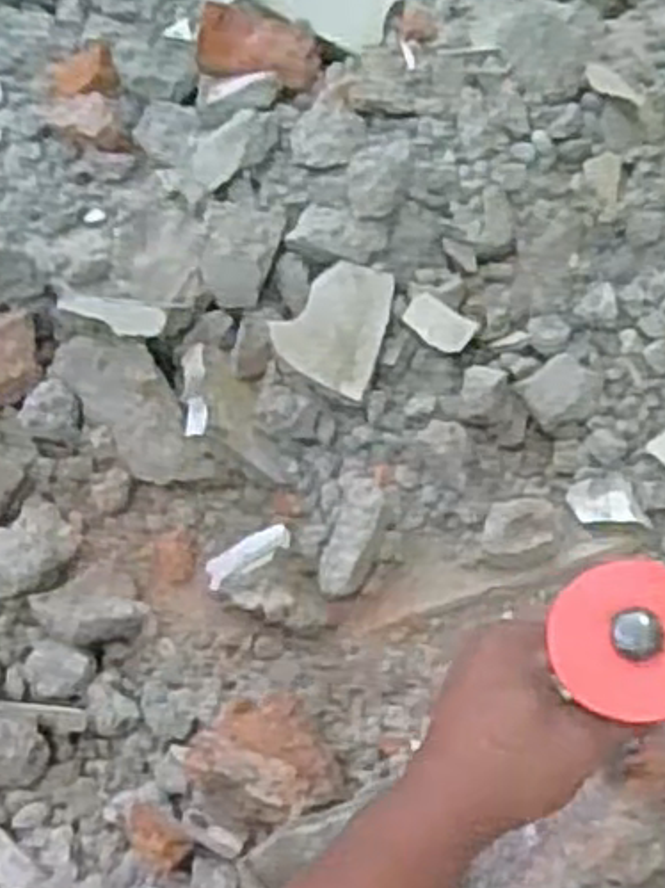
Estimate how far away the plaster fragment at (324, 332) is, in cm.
85.2
